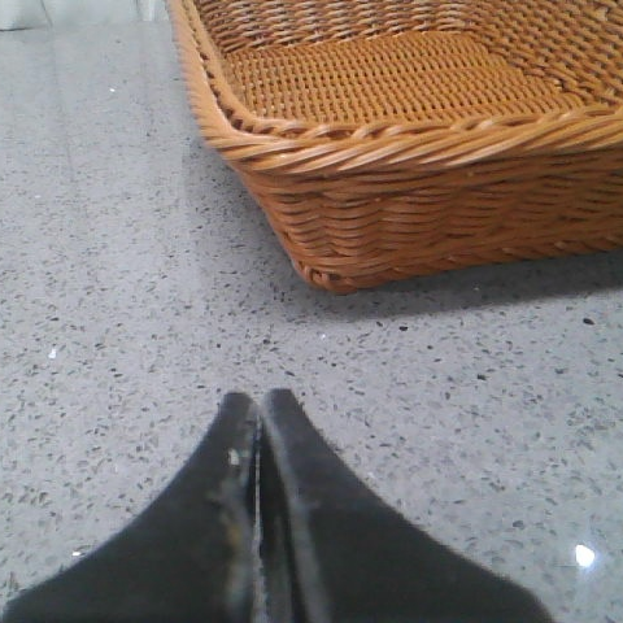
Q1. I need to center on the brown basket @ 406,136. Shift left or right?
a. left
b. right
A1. b

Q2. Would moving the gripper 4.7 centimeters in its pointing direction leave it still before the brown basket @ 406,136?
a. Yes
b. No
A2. a

